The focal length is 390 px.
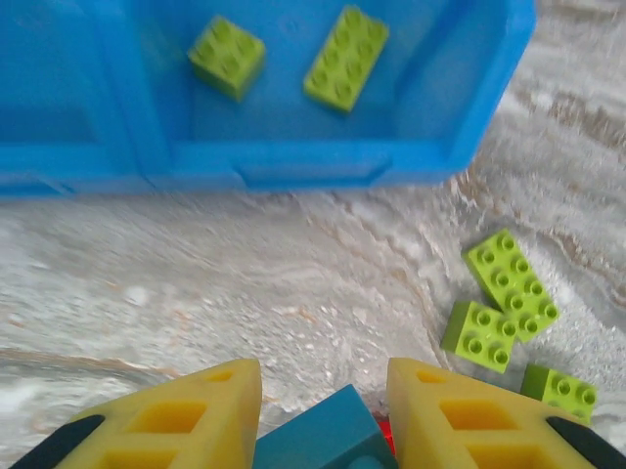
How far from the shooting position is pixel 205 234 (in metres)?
0.22

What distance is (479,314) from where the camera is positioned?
0.21 m

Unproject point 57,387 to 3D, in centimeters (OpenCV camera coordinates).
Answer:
(-13.6, 7.9, 19.7)

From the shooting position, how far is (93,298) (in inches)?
8.12

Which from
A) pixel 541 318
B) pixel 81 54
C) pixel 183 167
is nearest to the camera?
pixel 81 54

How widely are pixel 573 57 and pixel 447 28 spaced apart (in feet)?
0.54

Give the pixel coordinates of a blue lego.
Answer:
(318, 435)

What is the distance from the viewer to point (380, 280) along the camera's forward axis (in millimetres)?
231

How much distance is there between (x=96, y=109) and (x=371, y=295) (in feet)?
0.54

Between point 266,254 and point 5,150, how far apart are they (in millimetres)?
129

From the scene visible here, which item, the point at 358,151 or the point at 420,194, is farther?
the point at 420,194

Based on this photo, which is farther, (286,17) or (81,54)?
(286,17)

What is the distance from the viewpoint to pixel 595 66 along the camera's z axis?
0.28 metres

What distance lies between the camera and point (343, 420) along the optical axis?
9.5cm

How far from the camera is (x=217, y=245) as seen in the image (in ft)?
0.72

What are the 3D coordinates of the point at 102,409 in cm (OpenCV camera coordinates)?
(-3.7, 3.0, 6.5)

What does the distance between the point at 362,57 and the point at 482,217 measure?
4.99 inches

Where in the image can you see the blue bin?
(293, 171)

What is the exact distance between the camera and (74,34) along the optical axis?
119 mm
